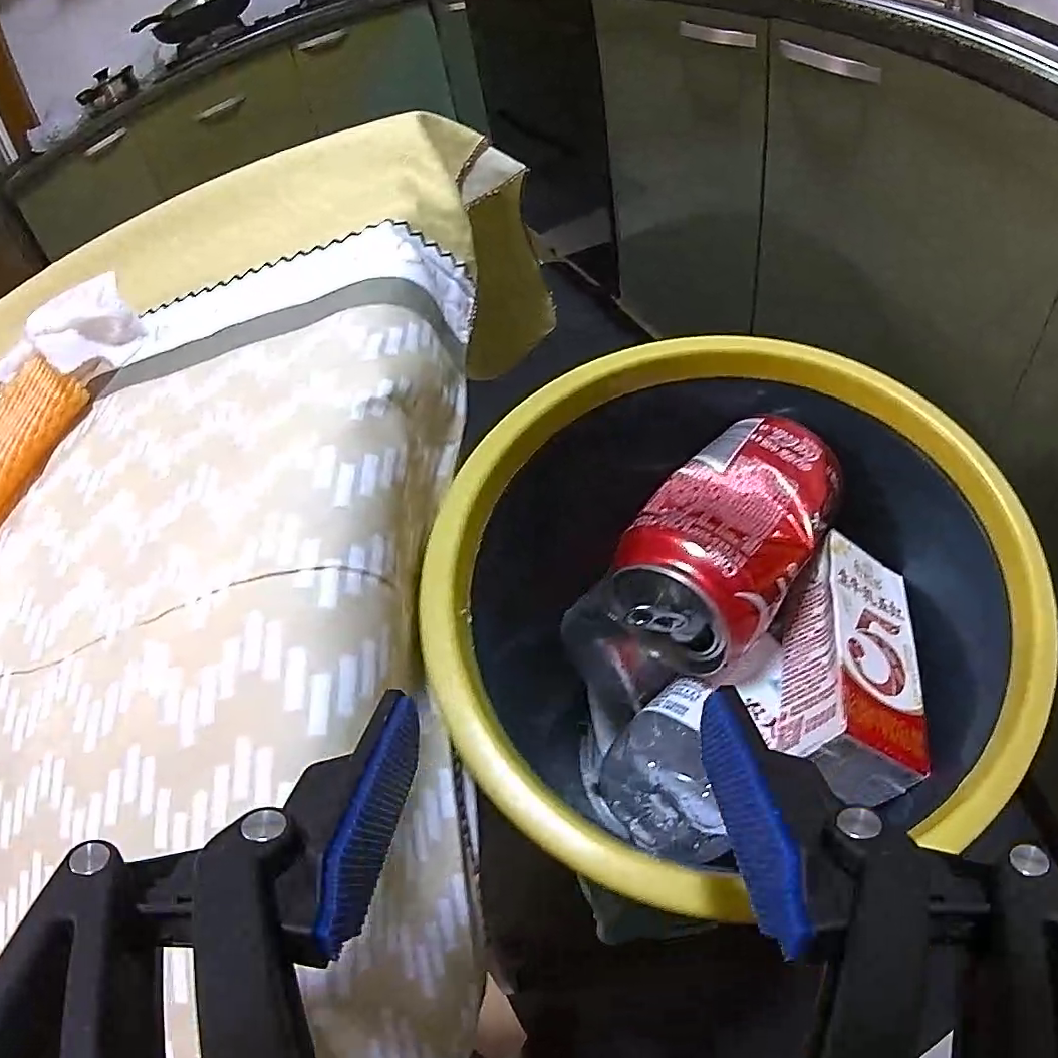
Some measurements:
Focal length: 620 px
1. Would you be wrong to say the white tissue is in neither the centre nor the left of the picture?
yes
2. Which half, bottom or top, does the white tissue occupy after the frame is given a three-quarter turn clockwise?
bottom
